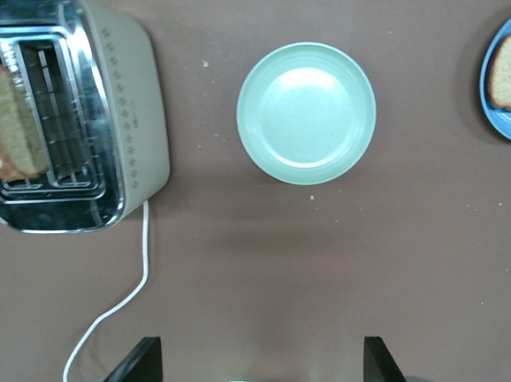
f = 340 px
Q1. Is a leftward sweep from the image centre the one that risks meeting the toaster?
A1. Yes.

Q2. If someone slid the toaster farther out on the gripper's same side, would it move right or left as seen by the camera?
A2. Left.

